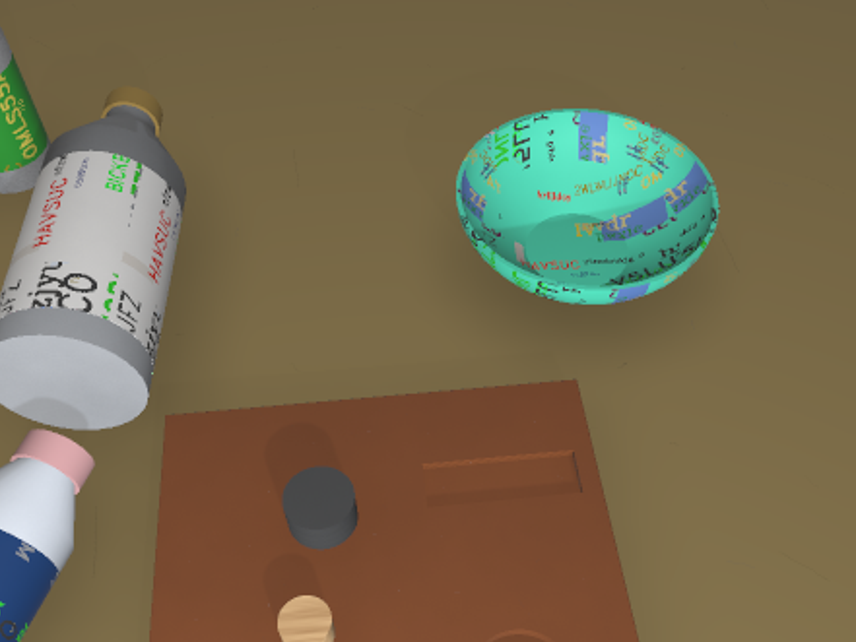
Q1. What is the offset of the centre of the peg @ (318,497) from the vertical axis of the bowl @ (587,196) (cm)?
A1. 20.8 centimeters

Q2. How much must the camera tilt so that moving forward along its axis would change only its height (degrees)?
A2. 40 degrees

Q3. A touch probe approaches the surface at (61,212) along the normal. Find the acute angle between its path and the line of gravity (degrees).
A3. 8 degrees

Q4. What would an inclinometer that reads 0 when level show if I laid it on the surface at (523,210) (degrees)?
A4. 34 degrees

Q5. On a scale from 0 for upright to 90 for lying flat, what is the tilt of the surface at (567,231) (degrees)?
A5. 90 degrees

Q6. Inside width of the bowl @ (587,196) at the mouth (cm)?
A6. 12.6 centimeters

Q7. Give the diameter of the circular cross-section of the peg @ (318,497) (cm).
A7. 2.9 centimeters

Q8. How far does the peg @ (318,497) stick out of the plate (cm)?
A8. 1.8 centimeters

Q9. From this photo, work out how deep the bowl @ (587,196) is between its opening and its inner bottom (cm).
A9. 4.1 centimeters

